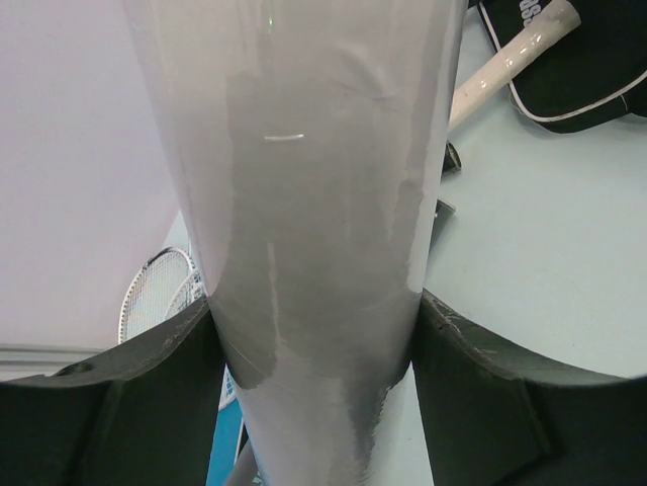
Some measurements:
If the arm must approach the white racket handle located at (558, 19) from the side without crossing over the white tube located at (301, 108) in the image, should it come from the right or left?
right
To reach the white tube starting at the white racket handle, which would be the wrong way to move in the image, right or left?
right
If the camera may only move in a straight line, which of the white racket handle or the white tube is the longer trip to bump?
the white racket handle
With a gradient filter shading the upper part of the frame, which of the white racket handle or the white tube receives heavier shading?
the white racket handle
Suppose the arm on whichever side of the frame is closer handles the black cover located at (587, 81). Is that the right-side arm?
yes
When painting this scene from back to front, would the white racket handle be painted before the white tube?
yes
